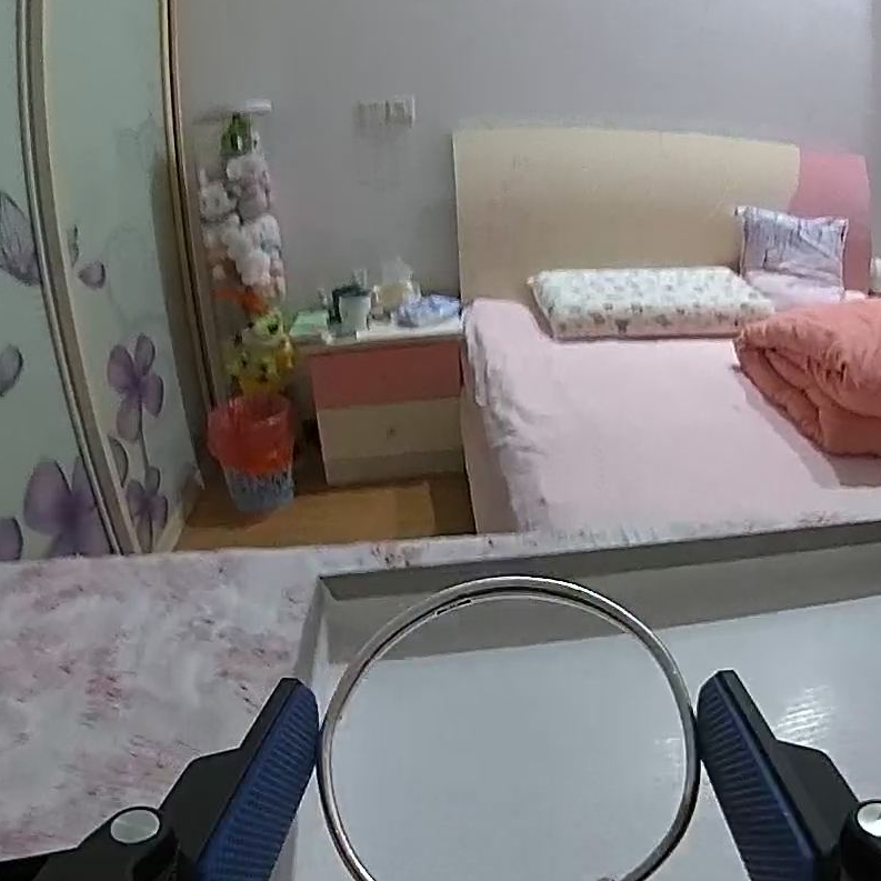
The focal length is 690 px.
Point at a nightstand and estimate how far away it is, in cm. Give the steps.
Position in the image: (390, 382)
Edge pixels: (378, 325), (393, 479)
Size in pixels = sqrt((393 - 378)**2 + (479 - 325)**2) = 155 px
Actual size ~ 46.5 cm
Depth = focal length * actual size / size in pixels = 690 * 46.5 / 155 = 207.0 cm
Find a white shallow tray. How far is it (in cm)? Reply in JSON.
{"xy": [508, 759], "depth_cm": 25.5}
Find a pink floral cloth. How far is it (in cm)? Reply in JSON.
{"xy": [1, 709], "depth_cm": 26.4}
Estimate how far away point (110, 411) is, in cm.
143.4
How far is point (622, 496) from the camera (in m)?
1.08
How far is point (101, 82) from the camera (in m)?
1.24
